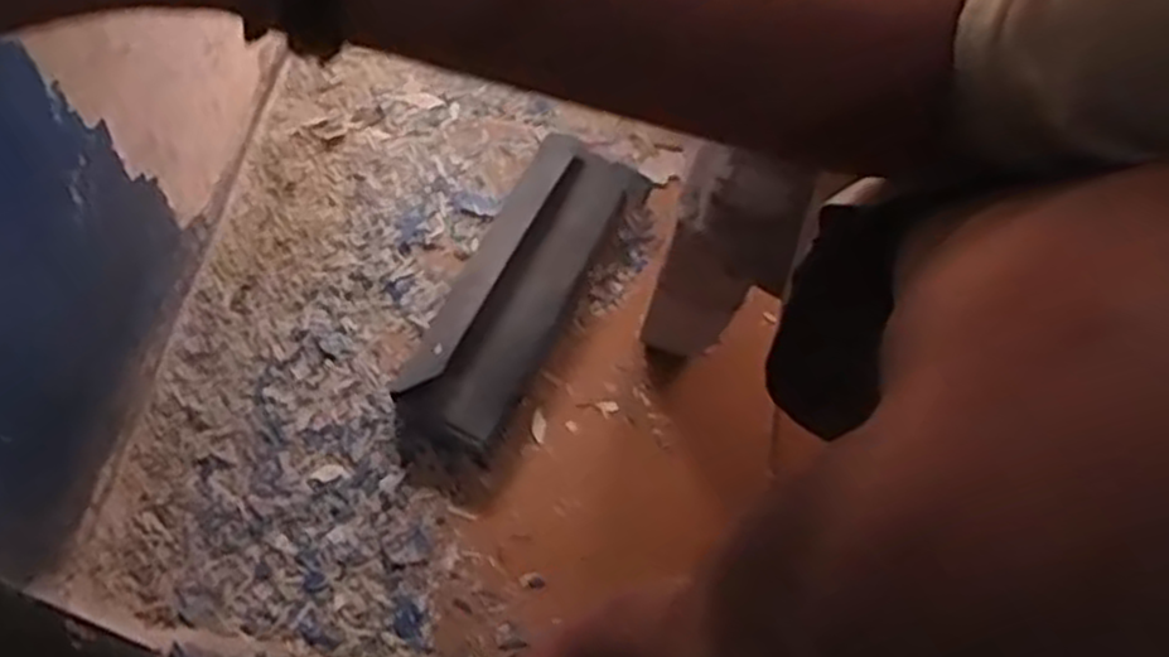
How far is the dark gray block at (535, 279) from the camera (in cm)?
64.5
